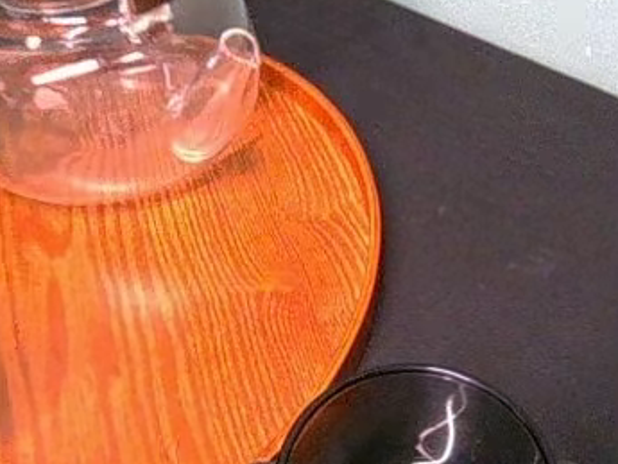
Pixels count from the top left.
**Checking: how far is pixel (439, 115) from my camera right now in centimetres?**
36.4

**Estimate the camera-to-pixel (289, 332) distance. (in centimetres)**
26.6

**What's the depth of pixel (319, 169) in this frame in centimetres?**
33.4

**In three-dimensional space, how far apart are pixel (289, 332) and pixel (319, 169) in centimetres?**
9.6

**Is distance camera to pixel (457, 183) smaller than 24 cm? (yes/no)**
no

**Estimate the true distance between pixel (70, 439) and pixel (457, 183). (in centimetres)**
19.3

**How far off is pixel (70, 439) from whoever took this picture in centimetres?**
24.2

